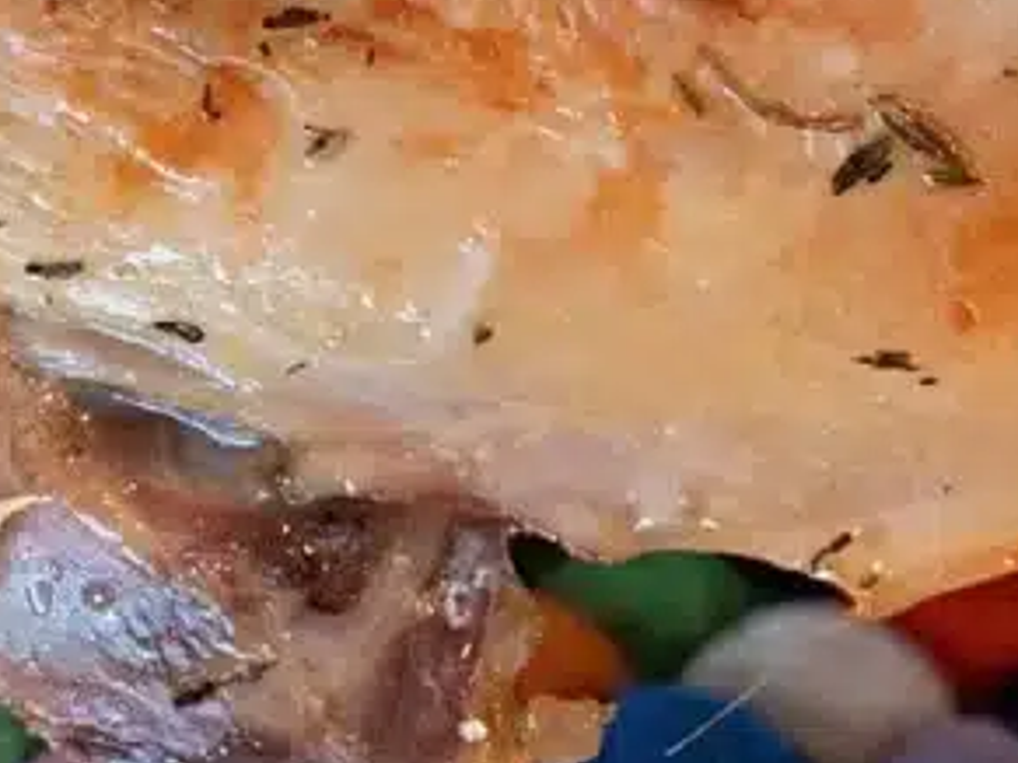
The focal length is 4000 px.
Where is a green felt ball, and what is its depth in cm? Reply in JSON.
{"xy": [655, 603], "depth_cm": 32.4}
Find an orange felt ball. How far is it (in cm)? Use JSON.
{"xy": [1002, 628], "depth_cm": 32.5}
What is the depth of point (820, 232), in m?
0.27
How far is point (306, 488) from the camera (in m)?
0.28
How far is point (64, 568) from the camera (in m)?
0.28
